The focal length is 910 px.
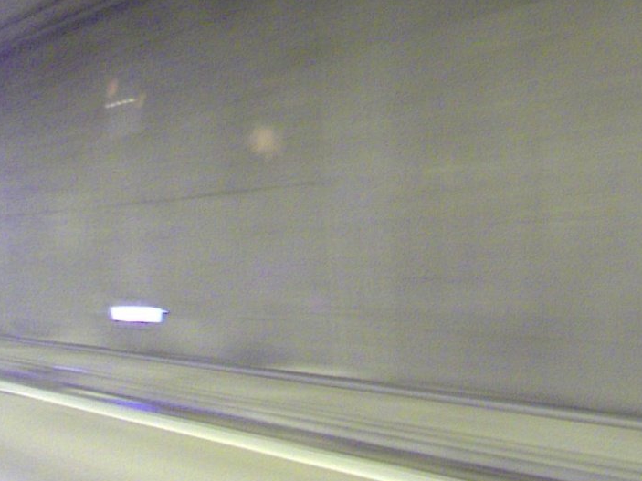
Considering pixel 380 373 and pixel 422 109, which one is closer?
pixel 422 109

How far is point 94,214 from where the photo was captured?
14.1 metres

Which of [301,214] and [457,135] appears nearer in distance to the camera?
[457,135]

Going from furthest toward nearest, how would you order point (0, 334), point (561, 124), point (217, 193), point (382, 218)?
1. point (0, 334)
2. point (217, 193)
3. point (382, 218)
4. point (561, 124)

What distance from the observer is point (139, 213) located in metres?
13.0

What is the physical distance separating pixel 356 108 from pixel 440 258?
1.80m

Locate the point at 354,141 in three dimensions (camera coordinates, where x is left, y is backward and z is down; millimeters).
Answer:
(-359, -9163, -953)

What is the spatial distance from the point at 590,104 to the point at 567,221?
0.92m

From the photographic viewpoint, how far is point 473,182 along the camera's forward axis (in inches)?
308

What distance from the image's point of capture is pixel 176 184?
1214cm

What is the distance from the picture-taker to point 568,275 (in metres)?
7.02

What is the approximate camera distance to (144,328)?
510 inches

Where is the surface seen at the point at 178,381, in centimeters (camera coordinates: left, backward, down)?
(155, -1097, 157)

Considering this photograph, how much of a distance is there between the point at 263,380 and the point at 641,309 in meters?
5.12

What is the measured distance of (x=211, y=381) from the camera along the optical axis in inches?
423

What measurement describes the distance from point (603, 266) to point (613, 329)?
475 millimetres

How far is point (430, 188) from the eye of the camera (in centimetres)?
826

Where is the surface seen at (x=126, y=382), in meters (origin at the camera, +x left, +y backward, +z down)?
(2.18, -11.38, 1.62)

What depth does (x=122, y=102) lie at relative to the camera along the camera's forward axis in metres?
13.2

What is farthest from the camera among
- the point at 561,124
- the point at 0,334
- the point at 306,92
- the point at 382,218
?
the point at 0,334

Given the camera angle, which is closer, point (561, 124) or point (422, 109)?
point (561, 124)

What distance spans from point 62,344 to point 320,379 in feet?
21.9

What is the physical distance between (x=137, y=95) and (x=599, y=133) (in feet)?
25.0
